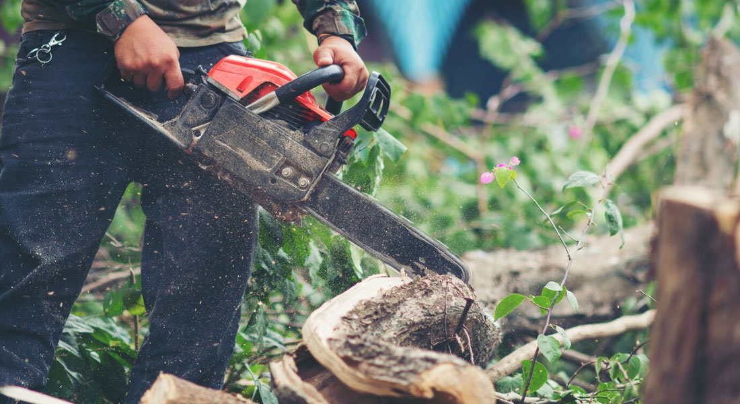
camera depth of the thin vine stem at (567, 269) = 5 ft
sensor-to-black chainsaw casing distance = 4 ft
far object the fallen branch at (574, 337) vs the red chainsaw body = The fallen branch
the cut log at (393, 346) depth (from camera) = 4 ft
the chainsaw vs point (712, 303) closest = Point (712, 303)
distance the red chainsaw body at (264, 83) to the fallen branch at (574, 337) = 3 ft
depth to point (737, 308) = 3 ft
